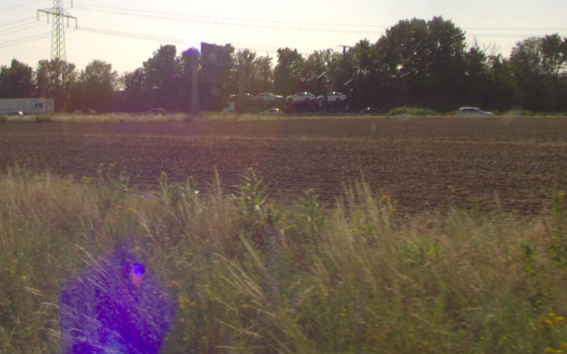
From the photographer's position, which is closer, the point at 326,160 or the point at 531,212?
the point at 531,212

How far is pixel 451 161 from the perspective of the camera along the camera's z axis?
48.7 feet

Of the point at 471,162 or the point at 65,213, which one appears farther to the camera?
the point at 471,162

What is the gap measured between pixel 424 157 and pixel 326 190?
20.1 feet

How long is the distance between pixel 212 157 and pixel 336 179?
16.0 feet

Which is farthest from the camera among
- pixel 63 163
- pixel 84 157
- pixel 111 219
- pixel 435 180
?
pixel 84 157

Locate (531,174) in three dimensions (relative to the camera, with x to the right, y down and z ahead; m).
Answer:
(4.29, -0.09, 12.56)

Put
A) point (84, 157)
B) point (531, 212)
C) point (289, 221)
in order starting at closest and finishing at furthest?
point (289, 221) < point (531, 212) < point (84, 157)

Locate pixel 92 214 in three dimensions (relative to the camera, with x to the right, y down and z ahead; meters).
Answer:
(-1.95, 0.38, 6.43)

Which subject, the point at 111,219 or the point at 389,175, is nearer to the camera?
the point at 111,219

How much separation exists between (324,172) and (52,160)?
262 inches

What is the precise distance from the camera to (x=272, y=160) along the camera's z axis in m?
15.2

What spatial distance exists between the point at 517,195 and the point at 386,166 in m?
4.00

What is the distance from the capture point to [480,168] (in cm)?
1353

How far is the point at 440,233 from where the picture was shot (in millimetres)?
6570

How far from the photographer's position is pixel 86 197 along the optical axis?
7122 millimetres

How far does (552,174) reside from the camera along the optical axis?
12.8m

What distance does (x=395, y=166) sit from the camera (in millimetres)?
14095

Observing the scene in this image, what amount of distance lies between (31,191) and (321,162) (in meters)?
8.29

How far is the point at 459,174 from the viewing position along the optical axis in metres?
12.5

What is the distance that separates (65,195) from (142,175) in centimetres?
549

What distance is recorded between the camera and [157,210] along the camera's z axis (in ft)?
22.8

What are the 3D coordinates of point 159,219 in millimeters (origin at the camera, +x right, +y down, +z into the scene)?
(-1190, 400, 6112)
